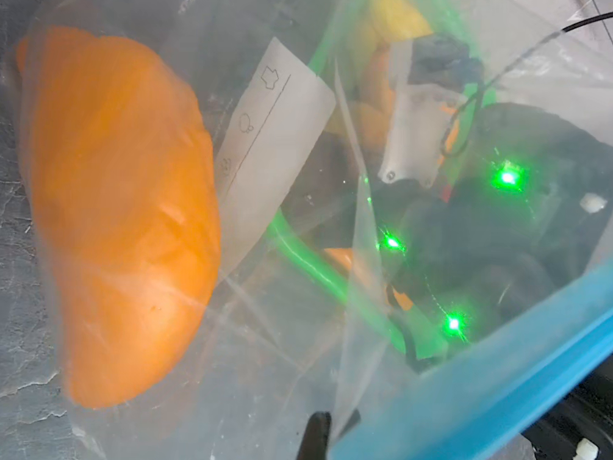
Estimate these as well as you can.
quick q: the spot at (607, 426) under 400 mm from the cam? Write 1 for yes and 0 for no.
1
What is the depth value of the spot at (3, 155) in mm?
270
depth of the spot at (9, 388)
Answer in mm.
265
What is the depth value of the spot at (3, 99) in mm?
272
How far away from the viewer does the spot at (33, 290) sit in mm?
276
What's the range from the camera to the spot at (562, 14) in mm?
474
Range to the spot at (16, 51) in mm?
275
